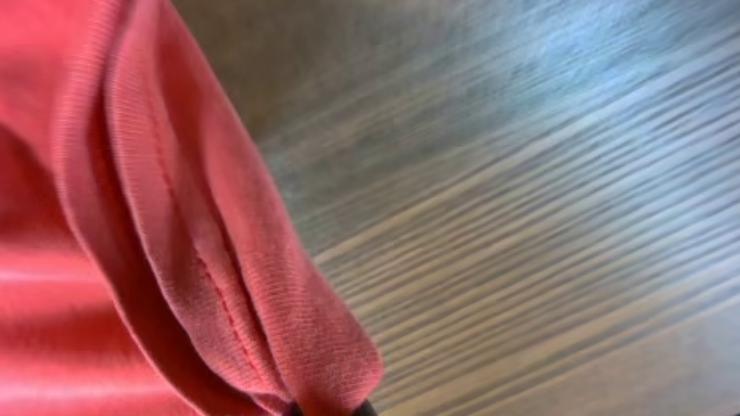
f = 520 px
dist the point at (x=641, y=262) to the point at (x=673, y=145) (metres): 0.056
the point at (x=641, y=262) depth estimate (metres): 0.212
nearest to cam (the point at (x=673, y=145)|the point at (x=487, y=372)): point at (x=673, y=145)
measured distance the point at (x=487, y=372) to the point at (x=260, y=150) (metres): 0.157
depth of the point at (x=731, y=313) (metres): 0.254
